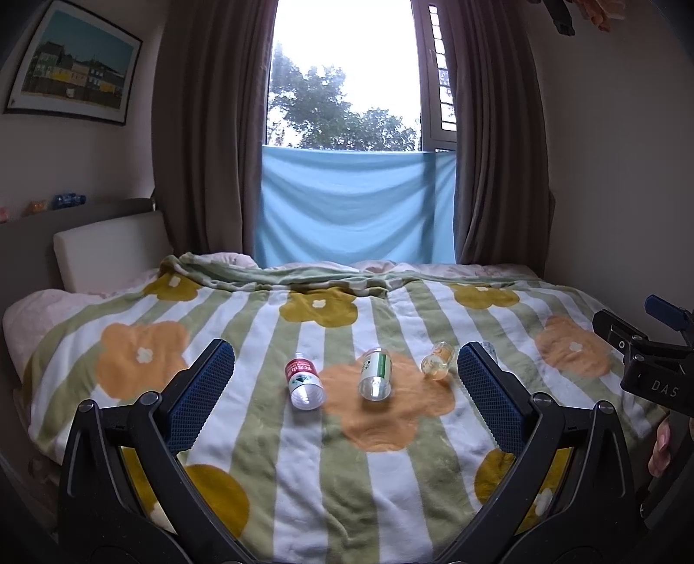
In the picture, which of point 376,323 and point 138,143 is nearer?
point 376,323

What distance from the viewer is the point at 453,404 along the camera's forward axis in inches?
18.60

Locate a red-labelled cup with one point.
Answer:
[305, 382]

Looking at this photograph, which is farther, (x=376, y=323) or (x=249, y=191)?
(x=249, y=191)

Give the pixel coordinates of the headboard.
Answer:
(29, 249)

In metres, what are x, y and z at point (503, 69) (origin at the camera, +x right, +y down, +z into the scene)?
(0.866, -1.113, 0.984)

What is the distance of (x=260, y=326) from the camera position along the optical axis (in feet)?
2.44

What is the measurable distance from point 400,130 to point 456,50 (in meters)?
0.65

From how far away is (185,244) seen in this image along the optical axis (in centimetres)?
117.7

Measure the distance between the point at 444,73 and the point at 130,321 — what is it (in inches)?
75.43

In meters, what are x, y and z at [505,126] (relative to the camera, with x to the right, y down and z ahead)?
(0.817, -0.741, 1.071)

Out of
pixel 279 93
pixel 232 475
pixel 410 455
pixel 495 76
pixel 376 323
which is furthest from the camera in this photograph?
pixel 279 93

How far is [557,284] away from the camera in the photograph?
1.06m

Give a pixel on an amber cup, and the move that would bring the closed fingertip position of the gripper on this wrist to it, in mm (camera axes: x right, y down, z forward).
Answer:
(437, 367), offset (200, 186, 419)

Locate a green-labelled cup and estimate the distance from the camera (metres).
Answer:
[375,379], 0.495 metres

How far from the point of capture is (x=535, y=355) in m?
0.57

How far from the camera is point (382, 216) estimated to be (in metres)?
1.40

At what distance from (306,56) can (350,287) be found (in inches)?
56.92

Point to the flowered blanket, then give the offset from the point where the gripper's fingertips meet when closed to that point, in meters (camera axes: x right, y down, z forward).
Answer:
(269,438), offset (-0.135, 0.255, 0.245)

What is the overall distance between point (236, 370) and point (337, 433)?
284 millimetres

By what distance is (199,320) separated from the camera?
69.5 centimetres

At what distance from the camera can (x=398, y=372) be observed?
59.4cm
